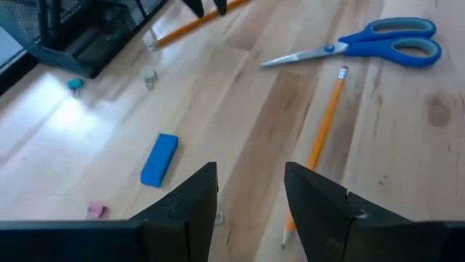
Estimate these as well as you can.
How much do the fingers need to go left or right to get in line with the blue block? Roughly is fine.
81mm left, more or less.
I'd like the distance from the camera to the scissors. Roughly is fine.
Around 252mm.
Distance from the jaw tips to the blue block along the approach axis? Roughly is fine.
About 102mm, forward only.
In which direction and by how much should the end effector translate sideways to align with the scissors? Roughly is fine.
For the scissors: 137mm right.
